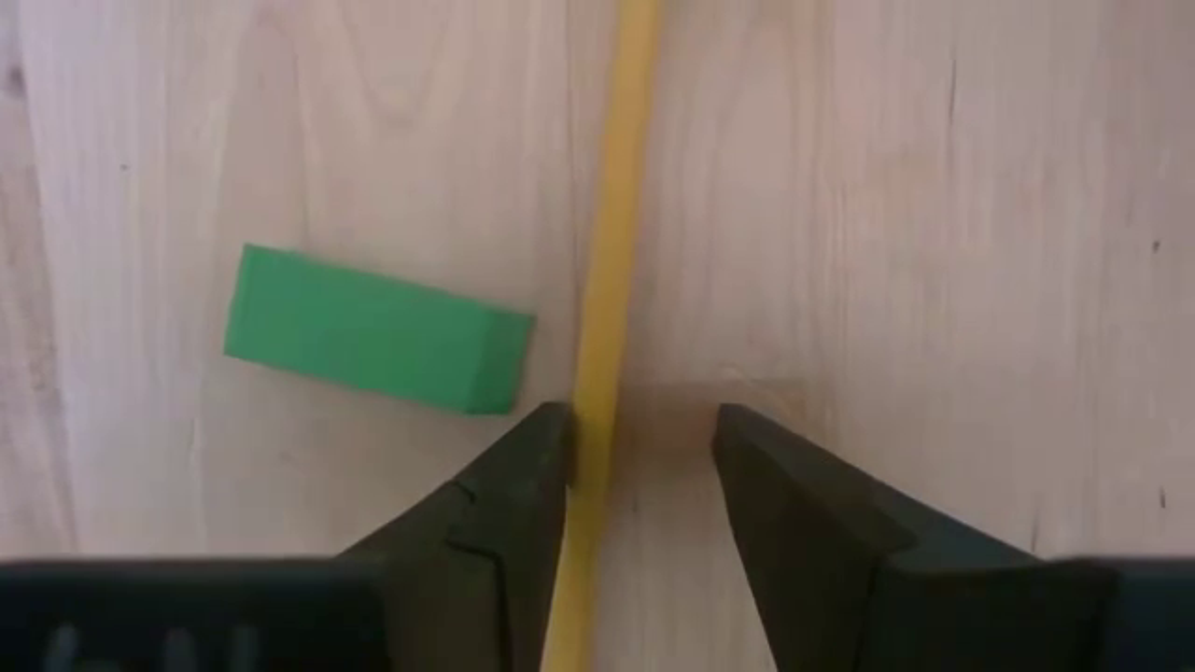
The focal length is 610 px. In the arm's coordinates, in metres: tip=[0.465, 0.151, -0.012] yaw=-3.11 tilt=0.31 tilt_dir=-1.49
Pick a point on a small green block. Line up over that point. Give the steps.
Small green block: at (374, 333)
Going straight down, the gripper lands at: (654, 433)
Gap right in the image: about -0.046 m
Gap up in the image: about 0.019 m
Image right, in the arm's axes = (cos(yaw), sin(yaw)) = (cos(-3.11), sin(-3.11)) = (-1.000, -0.032)
Image up, in the arm's axes = (-sin(yaw), cos(yaw)) = (0.032, -1.000)
Move = gap right * image right + gap up * image up = -0.046 * (-1.000, -0.032) + 0.019 * (0.032, -1.000) = (0.047, -0.018) m
New position = tip + move = (0.465, 0.151) + (0.047, -0.018) = (0.512, 0.133) m
Length of the move = sqrt(0.047^2 + (-0.018)^2) = 0.050 m
Lined up before the move (within 0.02 m)? 0.050 >= 0.02, so no
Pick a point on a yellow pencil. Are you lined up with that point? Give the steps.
Yellow pencil: at (626, 187)
Going straight down, the gripper lands at: (654, 433)
Gap right in the image: about -0.005 m
Gap up in the image: about 0.043 m
Image right, in the arm's axes = (cos(yaw), sin(yaw)) = (cos(-3.11), sin(-3.11)) = (-1.000, -0.032)
Image up, in the arm's axes = (-sin(yaw), cos(yaw)) = (0.032, -1.000)
Move = gap right * image right + gap up * image up = -0.005 * (-1.000, -0.032) + 0.043 * (0.032, -1.000) = (0.006, -0.043) m
New position = tip + move = (0.465, 0.151) + (0.006, -0.043) = (0.471, 0.108) m
Length of the move = sqrt(0.006^2 + (-0.043)^2) = 0.043 m
Lined up (within 0.02 m)? 0.043 >= 0.02, so no
